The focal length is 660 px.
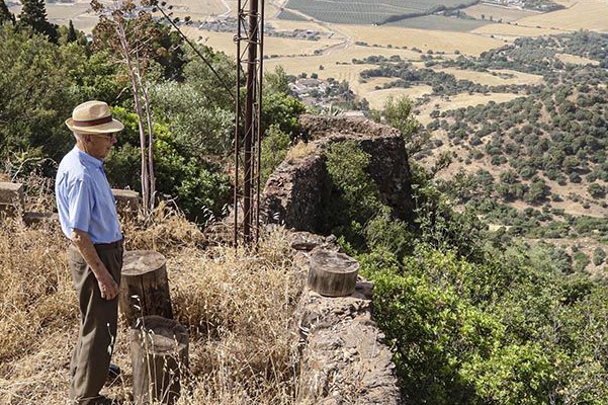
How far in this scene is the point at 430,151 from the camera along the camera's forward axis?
51.2 metres

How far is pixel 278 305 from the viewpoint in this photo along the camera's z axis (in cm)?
521

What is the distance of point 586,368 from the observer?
7.42 meters

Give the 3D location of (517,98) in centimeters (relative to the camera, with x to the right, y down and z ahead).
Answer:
(2062, -1003, 6309)

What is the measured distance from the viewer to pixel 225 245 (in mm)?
6923

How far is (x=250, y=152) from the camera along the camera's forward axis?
7.67m

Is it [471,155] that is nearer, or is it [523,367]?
[523,367]

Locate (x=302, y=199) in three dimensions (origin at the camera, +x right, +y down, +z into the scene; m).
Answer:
(-0.01, -0.06, 11.01)

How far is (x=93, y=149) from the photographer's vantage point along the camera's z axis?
163 inches

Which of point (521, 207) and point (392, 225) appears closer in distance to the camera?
point (392, 225)

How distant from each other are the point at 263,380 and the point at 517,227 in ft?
127

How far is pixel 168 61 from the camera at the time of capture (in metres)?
23.4

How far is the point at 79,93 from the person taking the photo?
551 inches

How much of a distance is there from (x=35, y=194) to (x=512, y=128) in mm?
51060

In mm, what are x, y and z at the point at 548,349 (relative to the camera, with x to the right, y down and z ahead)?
(2961, 1758, 8209)

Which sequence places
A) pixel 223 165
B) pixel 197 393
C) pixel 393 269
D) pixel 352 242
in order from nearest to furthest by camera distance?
1. pixel 197 393
2. pixel 393 269
3. pixel 352 242
4. pixel 223 165

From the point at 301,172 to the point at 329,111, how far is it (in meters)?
16.8

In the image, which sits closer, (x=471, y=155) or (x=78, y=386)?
(x=78, y=386)

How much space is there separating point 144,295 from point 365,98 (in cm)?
6254

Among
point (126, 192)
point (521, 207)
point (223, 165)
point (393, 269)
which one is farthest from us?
point (521, 207)

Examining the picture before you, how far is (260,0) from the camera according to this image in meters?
7.18

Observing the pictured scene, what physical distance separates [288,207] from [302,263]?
422 cm

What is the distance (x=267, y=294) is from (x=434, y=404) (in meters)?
1.54
